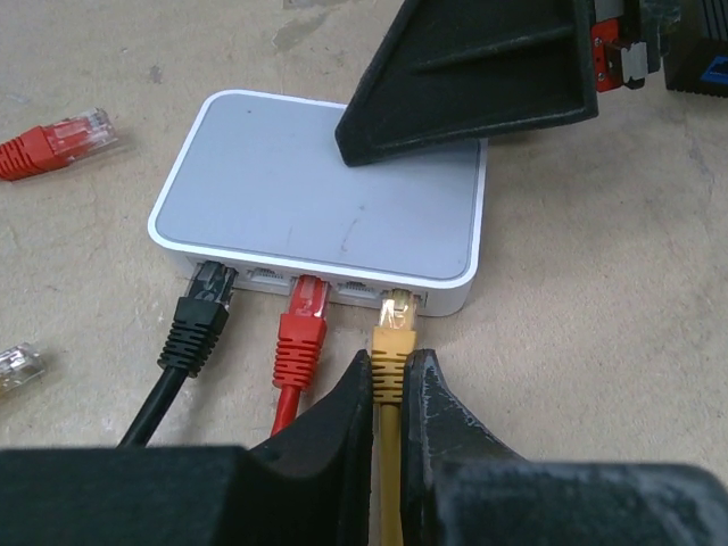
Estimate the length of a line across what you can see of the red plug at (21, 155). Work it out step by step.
Physical span ≈ 1.4 cm
Edges: (16, 138), (28, 176)
Span in pixels = √((28 − 16)² + (176 − 138)²) = 40 px
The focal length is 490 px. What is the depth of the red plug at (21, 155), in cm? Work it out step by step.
Distance = focal length × physical span / span in pixels = 490 × 1.4 / 40 = 17.1 cm
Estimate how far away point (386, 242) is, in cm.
14.9
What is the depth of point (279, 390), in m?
0.154
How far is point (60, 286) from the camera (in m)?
0.163
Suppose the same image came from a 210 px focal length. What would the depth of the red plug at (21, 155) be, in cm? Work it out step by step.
Distance = focal length × physical span / span in pixels = 210 × 1.4 / 40 = 7.3 cm
